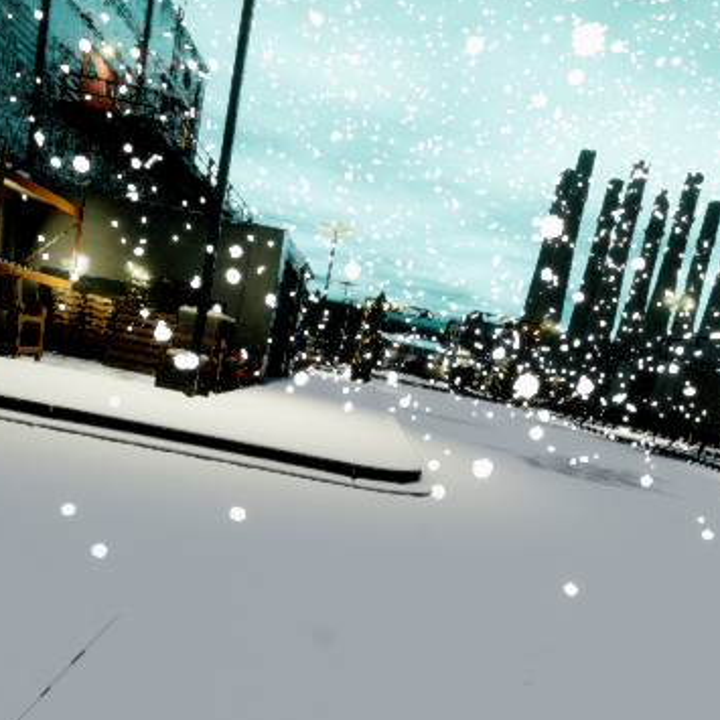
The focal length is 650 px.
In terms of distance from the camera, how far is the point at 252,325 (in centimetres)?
2147

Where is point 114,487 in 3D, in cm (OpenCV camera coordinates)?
(-241, 128, 625)

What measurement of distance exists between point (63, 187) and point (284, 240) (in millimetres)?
7095

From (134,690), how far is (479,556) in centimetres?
421

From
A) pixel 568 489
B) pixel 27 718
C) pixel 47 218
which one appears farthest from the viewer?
pixel 47 218

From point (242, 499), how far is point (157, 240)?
16628mm

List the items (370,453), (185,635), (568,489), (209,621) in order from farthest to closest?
(568,489) → (370,453) → (209,621) → (185,635)

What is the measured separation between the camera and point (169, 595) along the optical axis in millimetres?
3919

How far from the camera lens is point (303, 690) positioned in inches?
119

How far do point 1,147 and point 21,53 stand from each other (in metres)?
2.80

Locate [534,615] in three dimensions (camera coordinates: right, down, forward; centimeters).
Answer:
(137, 201, 482)

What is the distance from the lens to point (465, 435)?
21006 millimetres

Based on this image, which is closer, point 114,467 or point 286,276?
point 114,467

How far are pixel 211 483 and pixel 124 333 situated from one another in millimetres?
12930

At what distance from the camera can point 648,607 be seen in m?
5.64

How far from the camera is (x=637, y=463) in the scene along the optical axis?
2358cm

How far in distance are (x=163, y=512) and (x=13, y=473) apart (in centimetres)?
158

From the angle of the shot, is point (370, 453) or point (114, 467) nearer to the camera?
point (114, 467)

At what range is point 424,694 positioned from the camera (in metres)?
3.22

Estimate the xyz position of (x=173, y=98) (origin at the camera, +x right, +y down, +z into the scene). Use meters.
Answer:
(-9.16, -12.37, 34.60)

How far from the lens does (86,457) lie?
24.2ft

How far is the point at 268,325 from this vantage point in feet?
70.5

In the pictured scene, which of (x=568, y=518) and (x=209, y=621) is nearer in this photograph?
(x=209, y=621)
